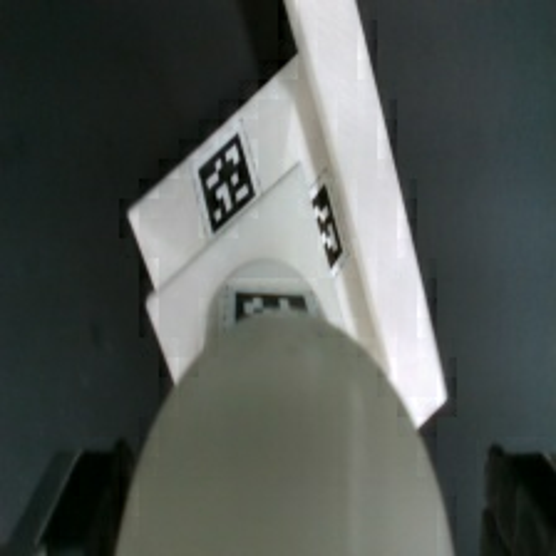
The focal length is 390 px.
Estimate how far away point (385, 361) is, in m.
0.177
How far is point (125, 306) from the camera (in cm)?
19.0
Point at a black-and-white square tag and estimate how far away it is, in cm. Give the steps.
Pixel: (227, 184)
Edge pixels: (201, 189), (251, 175)
Apparent size = √((251 − 201)² + (189 − 175)²) = 52 px
Real size ≈ 2.3 cm
Distance from the camera = focal length × real size ÷ apparent size = 390 × 2.3 ÷ 52 = 17.2 cm
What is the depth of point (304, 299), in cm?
12.0
